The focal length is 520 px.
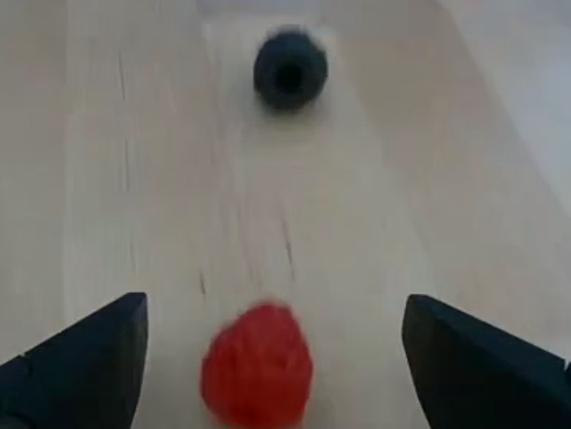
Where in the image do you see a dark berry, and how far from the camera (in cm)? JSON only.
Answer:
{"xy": [291, 68], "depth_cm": 16.1}

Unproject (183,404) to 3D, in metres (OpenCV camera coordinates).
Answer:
(-0.023, 0.042, 0.113)

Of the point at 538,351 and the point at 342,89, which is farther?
the point at 342,89

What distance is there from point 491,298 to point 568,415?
78 mm

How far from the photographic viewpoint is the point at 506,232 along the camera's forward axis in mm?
153

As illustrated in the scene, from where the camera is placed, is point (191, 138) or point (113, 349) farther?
point (191, 138)

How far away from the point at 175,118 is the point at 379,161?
64 millimetres

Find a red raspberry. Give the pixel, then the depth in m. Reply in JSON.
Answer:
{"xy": [257, 363], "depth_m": 0.106}

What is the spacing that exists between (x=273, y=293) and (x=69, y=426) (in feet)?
0.235

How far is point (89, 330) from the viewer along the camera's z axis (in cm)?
8.2

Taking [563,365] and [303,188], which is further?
[303,188]

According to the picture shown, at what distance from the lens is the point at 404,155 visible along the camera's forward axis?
16.4 centimetres

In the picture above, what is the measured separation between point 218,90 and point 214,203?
0.146 feet

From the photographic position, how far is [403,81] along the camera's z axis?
0.183 meters

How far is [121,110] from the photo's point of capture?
0.158 meters

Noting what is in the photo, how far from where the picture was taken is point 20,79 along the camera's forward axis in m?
0.160

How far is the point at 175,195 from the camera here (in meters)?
0.144

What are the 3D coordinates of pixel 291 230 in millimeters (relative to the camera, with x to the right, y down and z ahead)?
(1, 4, 143)

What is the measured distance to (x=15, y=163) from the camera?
0.142m
